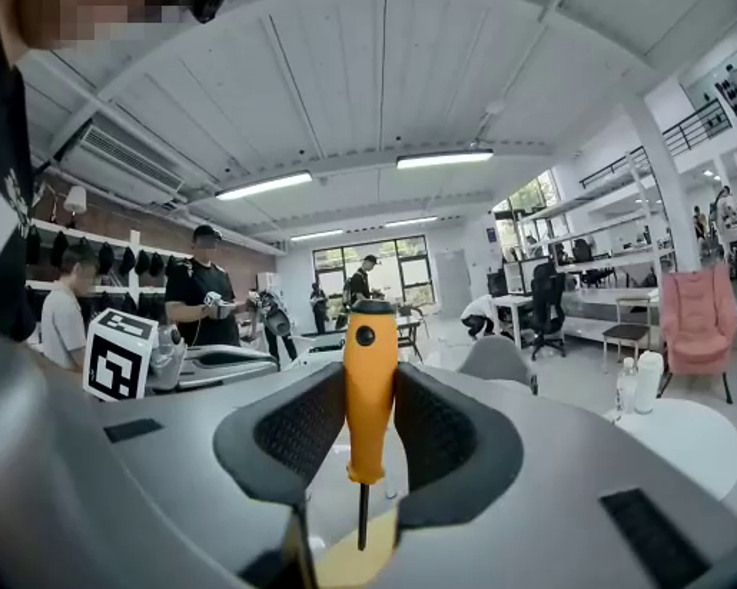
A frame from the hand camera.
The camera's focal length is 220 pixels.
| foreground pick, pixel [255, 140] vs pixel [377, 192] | pixel [255, 140] |
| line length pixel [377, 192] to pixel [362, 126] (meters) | 1.80 |
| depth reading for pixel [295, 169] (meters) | 2.43 |
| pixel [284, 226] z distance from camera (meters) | 4.41 |
